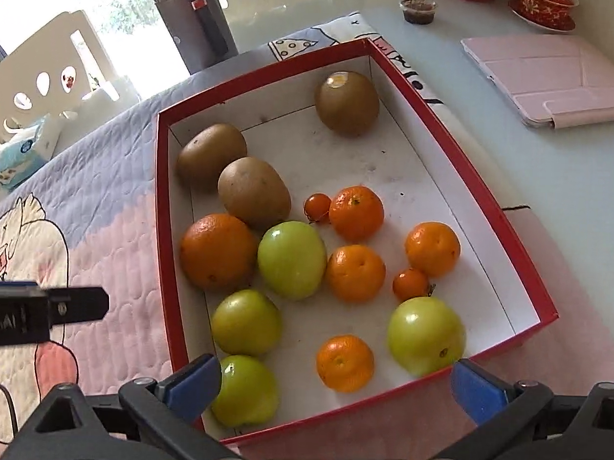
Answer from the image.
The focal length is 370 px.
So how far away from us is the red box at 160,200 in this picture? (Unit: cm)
Depth: 25.7 cm.
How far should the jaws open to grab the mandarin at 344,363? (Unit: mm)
Approximately 37 mm.
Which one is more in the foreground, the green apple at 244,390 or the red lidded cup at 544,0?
Pretty sure it's the green apple.
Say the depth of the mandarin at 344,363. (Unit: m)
Approximately 0.221 m.
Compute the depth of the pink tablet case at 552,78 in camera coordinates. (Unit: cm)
36.0 cm or so.
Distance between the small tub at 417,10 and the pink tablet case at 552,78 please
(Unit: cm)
Somewhere around 22.0 cm.
